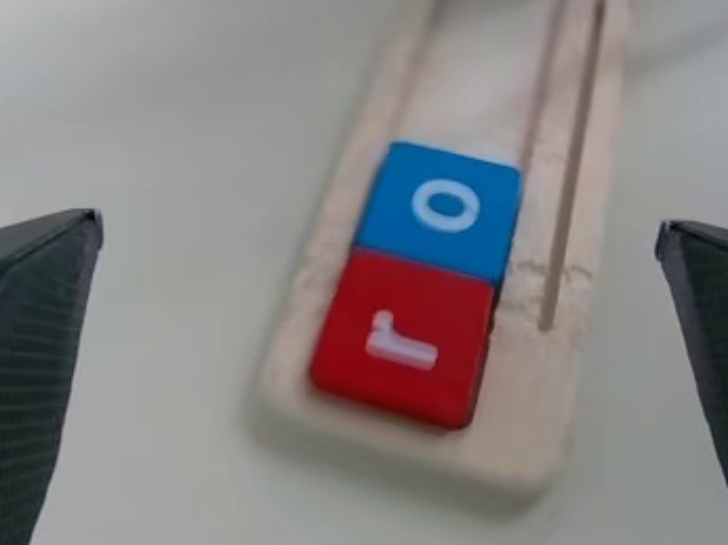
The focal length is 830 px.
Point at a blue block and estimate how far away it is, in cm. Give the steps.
Location: (440, 209)
Opposite edges: (373, 189), (511, 227)
Size in pixels = sqrt((511 - 373)^2 + (227 - 189)^2) = 143 px
Physical size ≈ 3.3 cm
Distance = focal length * physical size / size in pixels = 830 * 3.3 / 143 = 19.2 cm
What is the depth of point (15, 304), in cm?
7.6
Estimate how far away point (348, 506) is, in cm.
16.0
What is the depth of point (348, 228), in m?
0.20
